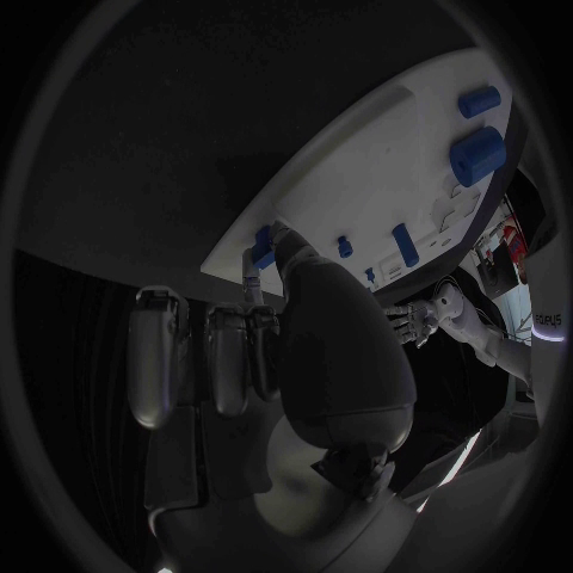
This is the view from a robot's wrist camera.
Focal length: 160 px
Range to point (346, 156)?
(A) 12.7 inches (B) 25.5 inches (C) 3.1 inches (D) 6.3 inches
C
Do you think point (191, 259) or point (373, 219) is closer to the camera?
(A) point (191, 259) (B) point (373, 219)
B
If you measured from the camera, would point (271, 208) or point (299, 133) be closer?
(A) point (271, 208) (B) point (299, 133)
B
What depth does the camera see point (264, 110) at?
(A) 9.2 inches (B) 5.1 inches (C) 2.8 inches
C
Is point (173, 196) less than 6 inches out from the lens?
(A) No (B) Yes
B
I need the actual distance from point (271, 208) to point (373, 219), not the on-screen one.
(A) 3.6 inches (B) 1.6 inches (C) 2.5 inches (D) 5.4 inches
A
